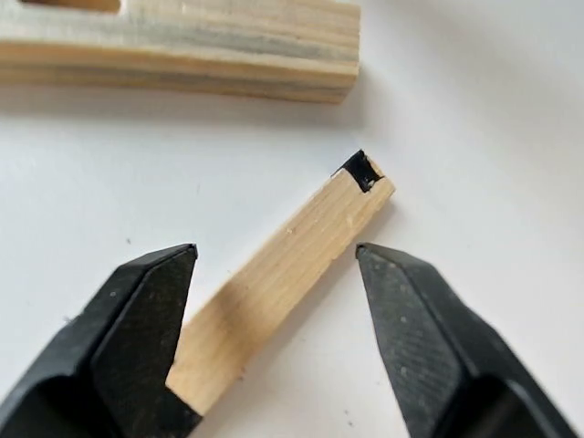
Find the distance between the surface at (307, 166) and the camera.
roughly 14.2 centimeters
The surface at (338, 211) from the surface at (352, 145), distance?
roughly 4.3 centimeters
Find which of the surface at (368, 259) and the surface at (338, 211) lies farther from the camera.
the surface at (338, 211)
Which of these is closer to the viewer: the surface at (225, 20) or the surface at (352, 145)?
the surface at (225, 20)
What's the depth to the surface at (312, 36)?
roughly 13.0 centimeters
